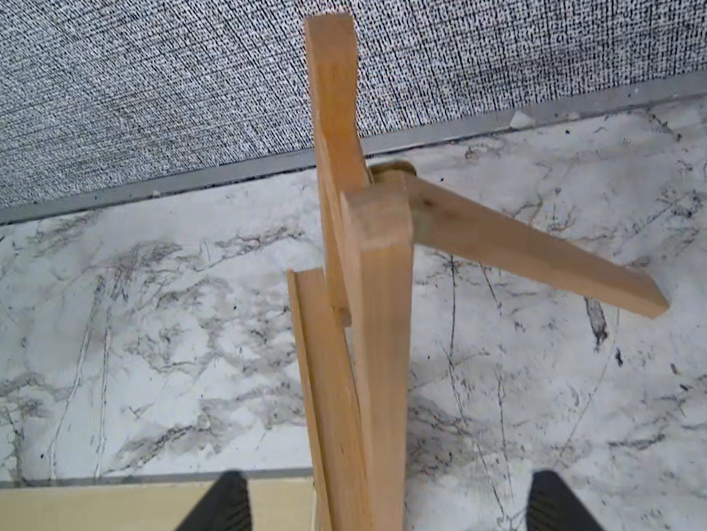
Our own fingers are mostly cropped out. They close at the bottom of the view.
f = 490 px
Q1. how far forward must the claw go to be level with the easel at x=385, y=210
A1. 0.038 m.

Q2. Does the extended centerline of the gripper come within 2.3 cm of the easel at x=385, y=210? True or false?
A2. False.

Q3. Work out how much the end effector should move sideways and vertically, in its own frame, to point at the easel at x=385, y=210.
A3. 0.002 m left; 0.041 m up.

